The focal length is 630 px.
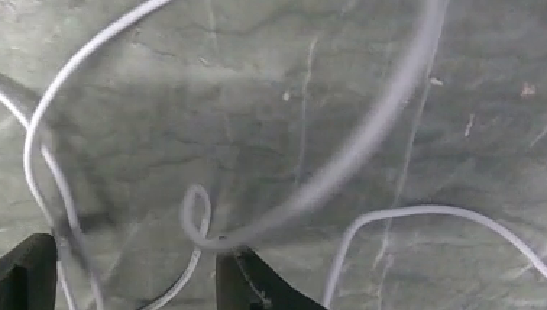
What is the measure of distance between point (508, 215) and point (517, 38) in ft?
0.149

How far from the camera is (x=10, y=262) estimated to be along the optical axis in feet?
0.390

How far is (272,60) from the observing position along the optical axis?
0.124 meters

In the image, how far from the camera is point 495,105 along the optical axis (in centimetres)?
13.4

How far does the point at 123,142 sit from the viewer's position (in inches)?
5.25

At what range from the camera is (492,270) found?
16.4 centimetres

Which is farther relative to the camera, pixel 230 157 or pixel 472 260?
pixel 472 260

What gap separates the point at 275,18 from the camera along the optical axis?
0.388ft

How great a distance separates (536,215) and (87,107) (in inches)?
4.05

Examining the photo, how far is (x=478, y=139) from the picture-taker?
0.139 m

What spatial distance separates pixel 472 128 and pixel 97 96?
0.077 metres

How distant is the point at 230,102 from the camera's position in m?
0.129

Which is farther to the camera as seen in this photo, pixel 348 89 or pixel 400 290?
pixel 400 290

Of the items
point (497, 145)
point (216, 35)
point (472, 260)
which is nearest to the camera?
point (216, 35)

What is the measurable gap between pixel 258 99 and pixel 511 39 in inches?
1.87

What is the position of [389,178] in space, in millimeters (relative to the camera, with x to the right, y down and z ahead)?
(25, 5, 144)

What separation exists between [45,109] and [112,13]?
0.027 metres

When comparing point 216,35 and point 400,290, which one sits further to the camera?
point 400,290

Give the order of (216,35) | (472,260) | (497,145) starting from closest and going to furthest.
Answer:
1. (216,35)
2. (497,145)
3. (472,260)

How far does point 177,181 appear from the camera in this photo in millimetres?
141

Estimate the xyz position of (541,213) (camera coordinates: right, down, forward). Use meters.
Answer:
(0.059, 0.013, 0.153)

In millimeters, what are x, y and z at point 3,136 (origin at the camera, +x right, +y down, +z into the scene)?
(-59, -4, 130)
